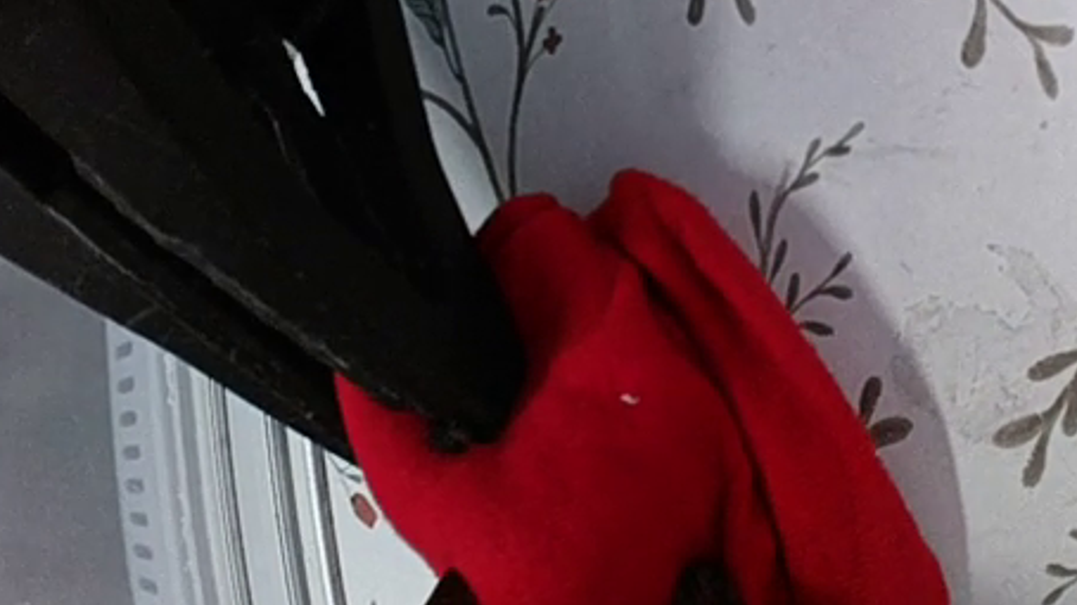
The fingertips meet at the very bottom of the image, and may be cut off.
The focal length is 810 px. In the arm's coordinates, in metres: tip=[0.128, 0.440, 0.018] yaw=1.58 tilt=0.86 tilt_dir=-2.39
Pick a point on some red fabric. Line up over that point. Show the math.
Red fabric: at (684, 430)
Where the gripper would land: (586, 596)
Error right in the picture ≈ 0.016 m
Error up in the picture ≈ 0.024 m
Picture right, in the arm's axes = (cos(yaw), sin(yaw)) = (cos(1.58), sin(1.58)) = (-0.009, 1.000)
Picture up, in the arm's axes = (-sin(yaw), cos(yaw)) = (-1.000, -0.009)
Move = error right × picture right + error up × picture up = 0.016 × (-0.009, 1.000) + 0.024 × (-1.000, -0.009) = (-0.024, 0.016) m
Goal = tip + move = (0.128, 0.440) + (-0.024, 0.016) = (0.104, 0.456) m
Distance to move = √((-0.024)² + 0.016²) = 0.029 m
Lined up already (within 0.02 m)? 0.029 ≥ 0.02, so no
